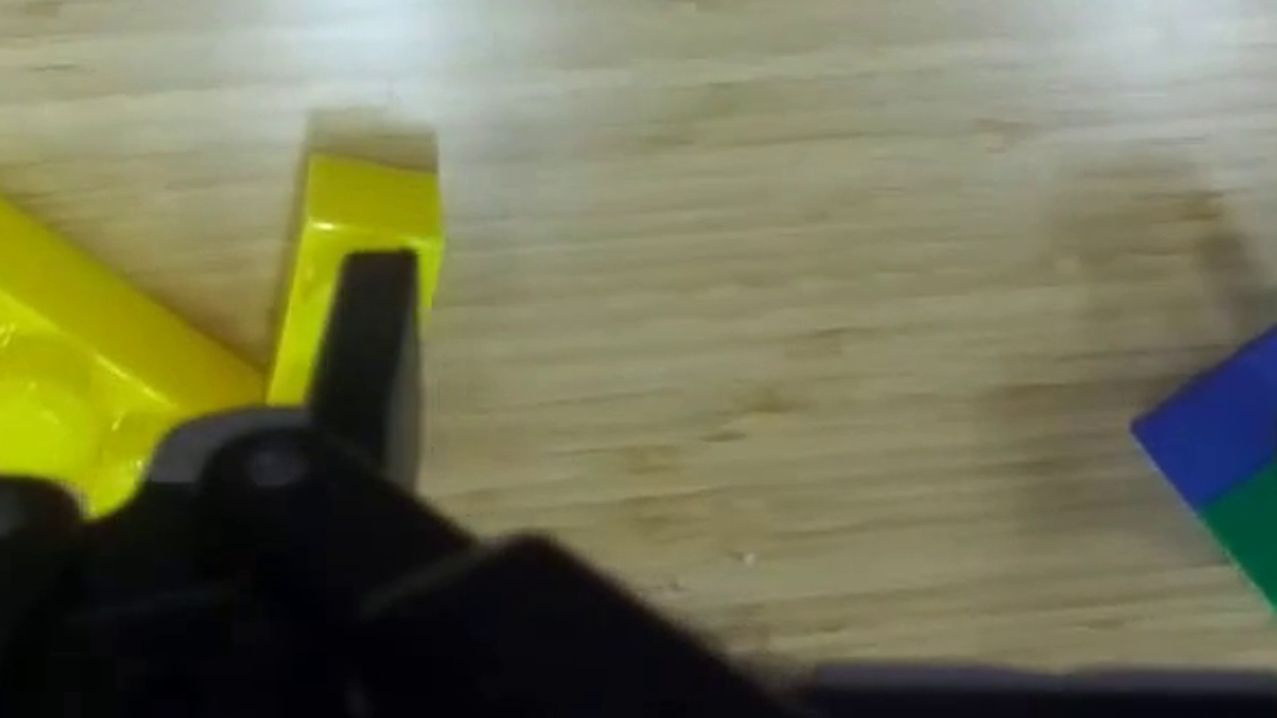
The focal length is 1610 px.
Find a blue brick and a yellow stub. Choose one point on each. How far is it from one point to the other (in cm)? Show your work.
Blue brick: at (1210, 427), depth ≈ 42.4 cm
Yellow stub: at (371, 209), depth ≈ 35.8 cm
Gap in the image plane ≈ 22.2 cm
Depth gap = 42.4 - 35.8 = 6.6 cm
Straight-line distance = sqrt(gap in the image plane^2 + depth gap^2) = sqrt(22.2^2 + 6.6^2) = 23.2 cm
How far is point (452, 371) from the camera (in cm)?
41.2
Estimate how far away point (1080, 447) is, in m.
0.442
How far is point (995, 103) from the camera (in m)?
0.400
